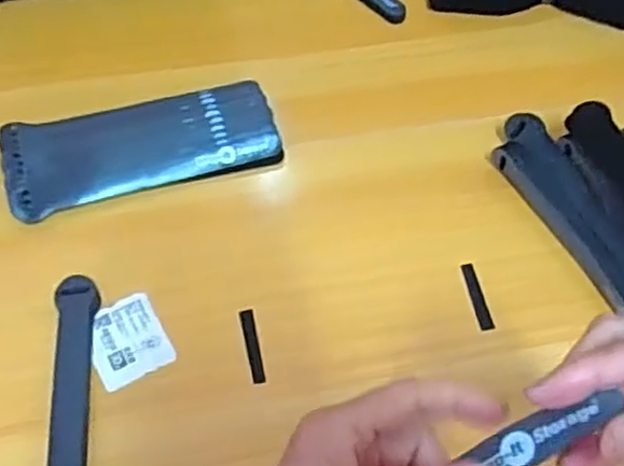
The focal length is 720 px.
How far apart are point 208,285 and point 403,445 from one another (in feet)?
0.832

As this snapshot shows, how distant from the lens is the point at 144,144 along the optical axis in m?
0.567

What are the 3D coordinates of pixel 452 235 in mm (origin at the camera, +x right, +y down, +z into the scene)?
(105, 2, 538)

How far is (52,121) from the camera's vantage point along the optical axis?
1.936ft

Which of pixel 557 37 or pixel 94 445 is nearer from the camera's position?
pixel 94 445

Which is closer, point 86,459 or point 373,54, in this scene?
point 86,459

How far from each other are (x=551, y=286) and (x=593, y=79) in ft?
0.828

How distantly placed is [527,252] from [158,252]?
27.0cm

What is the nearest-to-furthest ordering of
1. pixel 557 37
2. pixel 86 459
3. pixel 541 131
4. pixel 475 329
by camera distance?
pixel 86 459
pixel 475 329
pixel 541 131
pixel 557 37

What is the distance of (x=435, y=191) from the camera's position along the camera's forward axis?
1.838 ft

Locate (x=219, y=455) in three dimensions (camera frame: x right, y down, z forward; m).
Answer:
(-0.058, 0.140, 0.452)

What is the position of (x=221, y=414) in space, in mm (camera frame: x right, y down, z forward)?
(-58, 118, 466)

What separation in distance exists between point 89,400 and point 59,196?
16.2 cm

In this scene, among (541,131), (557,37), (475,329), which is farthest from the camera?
(557,37)

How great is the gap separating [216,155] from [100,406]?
0.673 feet

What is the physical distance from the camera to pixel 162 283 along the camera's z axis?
1.686 feet

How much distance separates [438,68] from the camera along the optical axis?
68.9cm

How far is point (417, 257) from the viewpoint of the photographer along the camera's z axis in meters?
0.528

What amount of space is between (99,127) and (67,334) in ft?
0.582

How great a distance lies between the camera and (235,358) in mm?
483

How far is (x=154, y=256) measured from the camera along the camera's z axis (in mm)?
528

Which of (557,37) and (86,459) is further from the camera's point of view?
(557,37)

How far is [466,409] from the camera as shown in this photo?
0.287m
